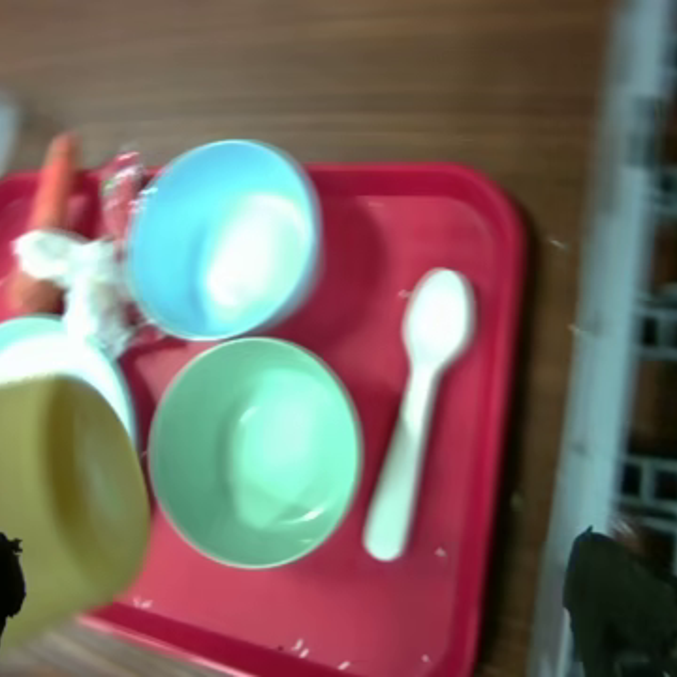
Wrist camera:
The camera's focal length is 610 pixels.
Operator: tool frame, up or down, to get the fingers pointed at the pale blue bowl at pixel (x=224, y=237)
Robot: down
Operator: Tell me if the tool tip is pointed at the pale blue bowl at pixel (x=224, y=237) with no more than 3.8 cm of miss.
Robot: no
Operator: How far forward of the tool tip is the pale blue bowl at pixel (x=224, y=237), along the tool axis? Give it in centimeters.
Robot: 31.1 cm
